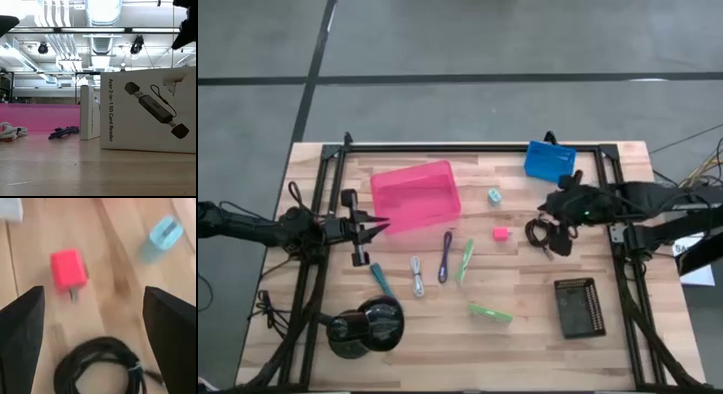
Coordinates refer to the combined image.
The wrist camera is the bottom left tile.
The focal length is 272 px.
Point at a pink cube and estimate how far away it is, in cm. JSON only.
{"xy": [68, 269], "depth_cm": 28.7}
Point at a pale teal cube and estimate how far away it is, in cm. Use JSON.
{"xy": [165, 233], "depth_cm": 30.7}
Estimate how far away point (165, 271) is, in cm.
33.6
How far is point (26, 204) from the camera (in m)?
0.354
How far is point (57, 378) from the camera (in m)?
0.266
